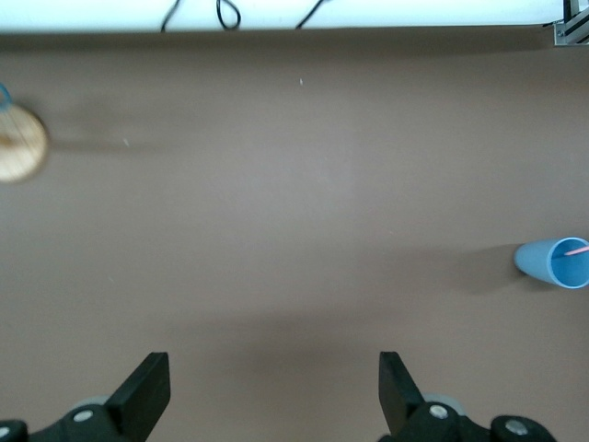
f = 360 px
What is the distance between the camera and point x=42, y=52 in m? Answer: 0.62
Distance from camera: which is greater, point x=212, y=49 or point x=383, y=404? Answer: point x=212, y=49
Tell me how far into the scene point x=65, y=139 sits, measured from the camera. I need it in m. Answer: 0.63
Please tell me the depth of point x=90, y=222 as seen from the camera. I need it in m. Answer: 0.63
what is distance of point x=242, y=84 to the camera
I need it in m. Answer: 0.63
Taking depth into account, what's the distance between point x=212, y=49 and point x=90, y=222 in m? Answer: 0.37
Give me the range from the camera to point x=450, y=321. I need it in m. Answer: 0.64
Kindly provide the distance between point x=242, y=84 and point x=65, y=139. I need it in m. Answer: 0.33
